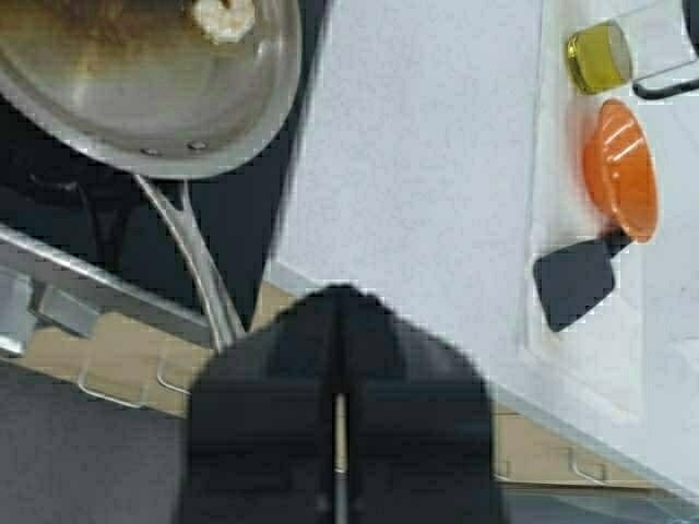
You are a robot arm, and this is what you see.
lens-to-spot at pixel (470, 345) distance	632 millimetres.
